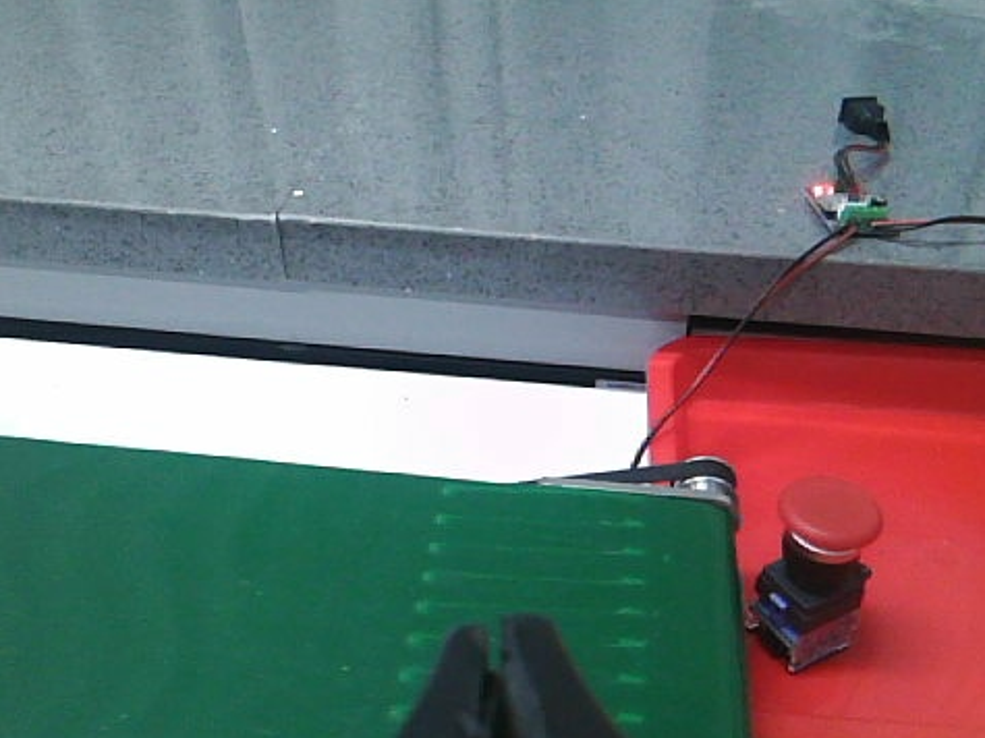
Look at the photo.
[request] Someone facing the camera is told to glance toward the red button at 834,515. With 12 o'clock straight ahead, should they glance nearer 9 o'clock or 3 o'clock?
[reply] 9 o'clock
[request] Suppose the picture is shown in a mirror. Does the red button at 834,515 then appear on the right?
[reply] no
